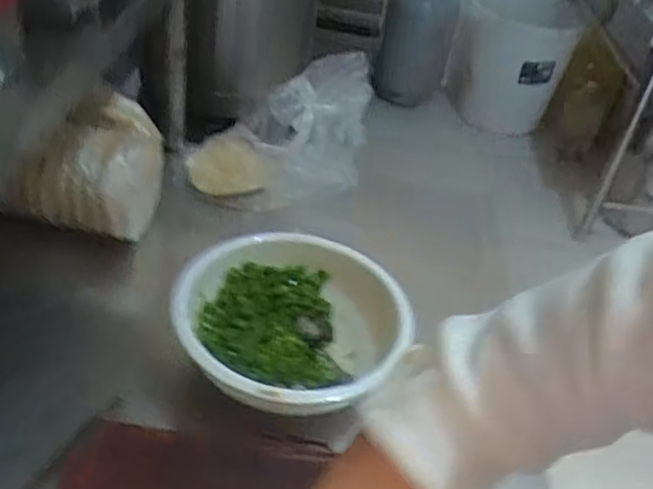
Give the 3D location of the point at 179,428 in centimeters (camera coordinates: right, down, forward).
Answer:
(-14.0, 17.6, 63.4)

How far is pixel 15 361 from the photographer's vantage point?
2.197 feet

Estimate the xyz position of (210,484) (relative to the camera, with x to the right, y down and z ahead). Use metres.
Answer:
(-0.103, 0.215, 0.594)

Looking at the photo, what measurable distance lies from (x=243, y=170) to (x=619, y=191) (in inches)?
64.34

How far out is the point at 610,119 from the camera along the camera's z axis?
2634 millimetres

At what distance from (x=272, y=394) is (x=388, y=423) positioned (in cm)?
25.6

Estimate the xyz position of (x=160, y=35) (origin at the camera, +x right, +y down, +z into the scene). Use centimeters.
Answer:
(-22.1, -27.7, 88.0)

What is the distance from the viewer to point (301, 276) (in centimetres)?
77.5

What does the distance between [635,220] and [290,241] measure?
163.5 cm

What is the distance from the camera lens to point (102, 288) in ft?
2.716

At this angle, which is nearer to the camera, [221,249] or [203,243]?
[221,249]

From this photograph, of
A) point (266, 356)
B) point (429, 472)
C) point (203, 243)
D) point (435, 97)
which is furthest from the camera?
point (435, 97)

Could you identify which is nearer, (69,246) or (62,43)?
(62,43)

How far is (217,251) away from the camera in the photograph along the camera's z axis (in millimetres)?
750

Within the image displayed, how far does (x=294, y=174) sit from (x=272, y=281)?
210mm

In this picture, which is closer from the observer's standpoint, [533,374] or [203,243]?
[533,374]

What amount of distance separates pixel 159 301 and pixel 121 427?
0.257 metres

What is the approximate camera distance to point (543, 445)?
34.2cm

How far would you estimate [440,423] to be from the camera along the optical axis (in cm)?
34.9

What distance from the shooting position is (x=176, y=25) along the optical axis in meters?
0.884

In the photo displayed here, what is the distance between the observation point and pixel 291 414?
0.631m

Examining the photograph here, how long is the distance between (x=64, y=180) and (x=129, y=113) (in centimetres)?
12.8

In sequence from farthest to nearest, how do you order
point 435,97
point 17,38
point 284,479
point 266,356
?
point 435,97, point 266,356, point 284,479, point 17,38
